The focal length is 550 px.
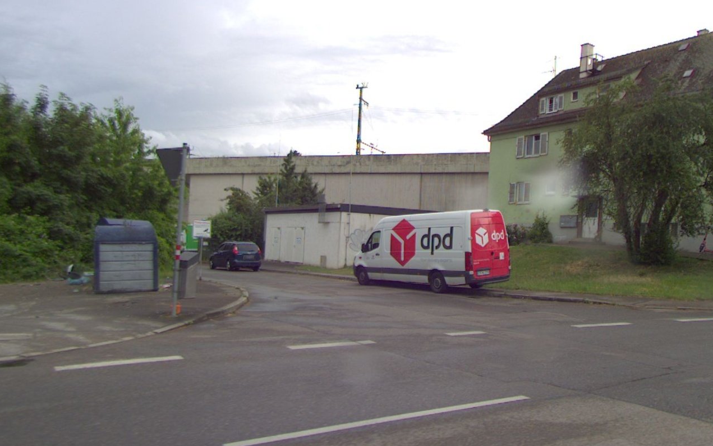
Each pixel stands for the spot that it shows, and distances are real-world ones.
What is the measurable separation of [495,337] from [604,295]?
27.7 feet

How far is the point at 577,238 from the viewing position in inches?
1241

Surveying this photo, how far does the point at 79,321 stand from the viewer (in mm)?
9184

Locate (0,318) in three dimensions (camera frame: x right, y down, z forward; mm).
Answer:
(-5813, 1502, 9145)

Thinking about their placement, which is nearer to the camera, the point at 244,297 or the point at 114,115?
the point at 244,297

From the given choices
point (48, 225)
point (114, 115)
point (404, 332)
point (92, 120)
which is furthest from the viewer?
point (114, 115)

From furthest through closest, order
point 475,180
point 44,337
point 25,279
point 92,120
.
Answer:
point 475,180, point 92,120, point 25,279, point 44,337

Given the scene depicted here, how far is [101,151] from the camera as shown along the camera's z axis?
25071 mm

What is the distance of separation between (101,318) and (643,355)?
8.61m

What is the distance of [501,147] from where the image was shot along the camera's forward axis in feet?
122

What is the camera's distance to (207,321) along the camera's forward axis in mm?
10069

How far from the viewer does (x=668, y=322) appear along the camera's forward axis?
35.3 feet

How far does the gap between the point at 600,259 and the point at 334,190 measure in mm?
35715

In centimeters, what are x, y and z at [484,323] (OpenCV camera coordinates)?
(242, 182, 1026)

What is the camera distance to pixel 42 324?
8757 mm

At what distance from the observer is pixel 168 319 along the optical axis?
9791mm

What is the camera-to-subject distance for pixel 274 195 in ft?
134

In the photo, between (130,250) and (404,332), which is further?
(130,250)

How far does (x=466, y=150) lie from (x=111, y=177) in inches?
1376

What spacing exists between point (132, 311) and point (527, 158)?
1178 inches

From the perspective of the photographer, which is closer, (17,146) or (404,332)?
(404,332)

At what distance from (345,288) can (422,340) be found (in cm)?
867

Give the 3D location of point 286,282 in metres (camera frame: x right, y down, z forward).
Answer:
(-2.44, 2.01, 19.37)
